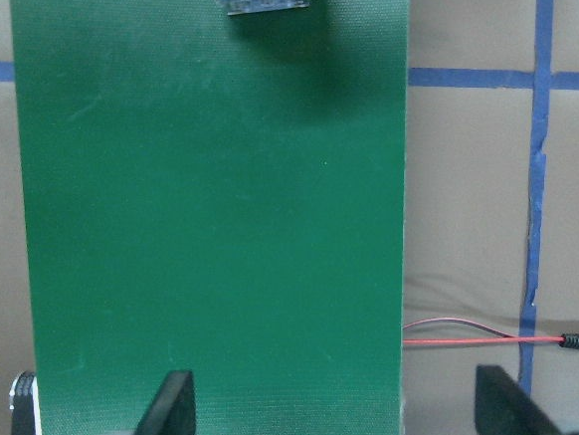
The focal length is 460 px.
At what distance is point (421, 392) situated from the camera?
27.6 centimetres

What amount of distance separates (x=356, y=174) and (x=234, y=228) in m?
0.053

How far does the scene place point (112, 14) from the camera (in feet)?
0.559

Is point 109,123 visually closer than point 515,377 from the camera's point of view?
Yes

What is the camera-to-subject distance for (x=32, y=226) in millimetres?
177

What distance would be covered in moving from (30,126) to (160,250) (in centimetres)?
6.6

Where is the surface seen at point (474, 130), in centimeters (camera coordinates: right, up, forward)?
(10.4, 4.9, 25.8)

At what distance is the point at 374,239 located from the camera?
18.6 centimetres

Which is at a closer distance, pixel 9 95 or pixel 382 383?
pixel 382 383

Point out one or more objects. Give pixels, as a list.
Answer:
- red wire [475,340]

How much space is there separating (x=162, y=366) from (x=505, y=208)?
0.202 metres

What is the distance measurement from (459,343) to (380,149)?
151 millimetres

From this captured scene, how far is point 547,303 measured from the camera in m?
0.273

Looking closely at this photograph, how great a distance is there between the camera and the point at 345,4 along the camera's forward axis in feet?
0.574

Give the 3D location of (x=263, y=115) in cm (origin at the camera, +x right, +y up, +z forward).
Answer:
(-1.0, 3.9, 17.9)

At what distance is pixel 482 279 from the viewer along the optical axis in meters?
0.269

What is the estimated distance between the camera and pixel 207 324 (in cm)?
18.8
